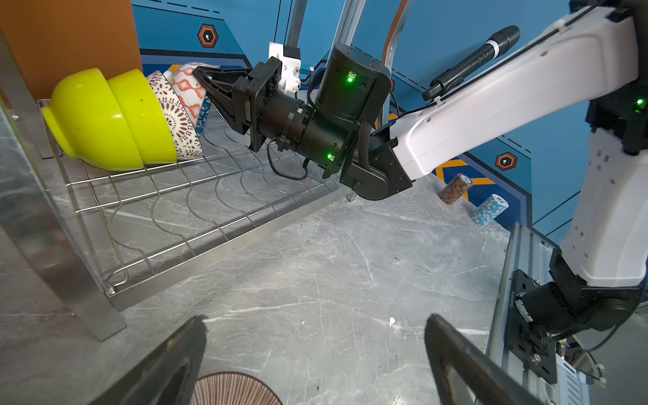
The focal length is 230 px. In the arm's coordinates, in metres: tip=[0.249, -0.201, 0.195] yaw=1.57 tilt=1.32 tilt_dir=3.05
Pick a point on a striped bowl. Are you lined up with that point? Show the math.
Striped bowl: pixel (236, 389)
Where the gripper would land if lowered vertically: (265, 390)
Offset right in the picture ≈ -0.021 m
Offset up in the picture ≈ 0.001 m
Picture right, in the arm's axes = (cos(yaw), sin(yaw)) = (cos(1.57), sin(1.57)) = (0.001, 1.000)
Picture up, in the arm's axes = (-sin(yaw), cos(yaw)) = (-1.000, 0.001)
Move = offset right × picture right + offset up × picture up = -0.021 × (0.001, 1.000) + 0.001 × (-1.000, 0.001) = (-0.001, -0.021) m
Target = tip + move = (0.249, -0.201) + (-0.001, -0.021) = (0.248, -0.222) m
Length of the move = √((-0.001)² + (-0.021)²) = 0.021 m
Lined up (within 0.02 m)? 0.021 ≥ 0.02, so no
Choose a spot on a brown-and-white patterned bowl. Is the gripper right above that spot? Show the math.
Brown-and-white patterned bowl: pixel (176, 118)
Where the gripper would land if lowered vertically: (265, 390)
Offset right in the picture ≈ -0.155 m
Offset up in the picture ≈ 0.229 m
Picture right, in the arm's axes = (cos(yaw), sin(yaw)) = (cos(1.57), sin(1.57)) = (0.001, 1.000)
Picture up, in the arm's axes = (-sin(yaw), cos(yaw)) = (-1.000, 0.001)
Move = offset right × picture right + offset up × picture up = -0.155 × (0.001, 1.000) + 0.229 × (-1.000, 0.001) = (-0.229, -0.155) m
Target = tip + move = (0.249, -0.201) + (-0.229, -0.155) = (0.020, -0.356) m
Length of the move = √((-0.229)² + (-0.155)²) = 0.277 m
Lined up (within 0.02 m)? 0.277 ≥ 0.02, so no
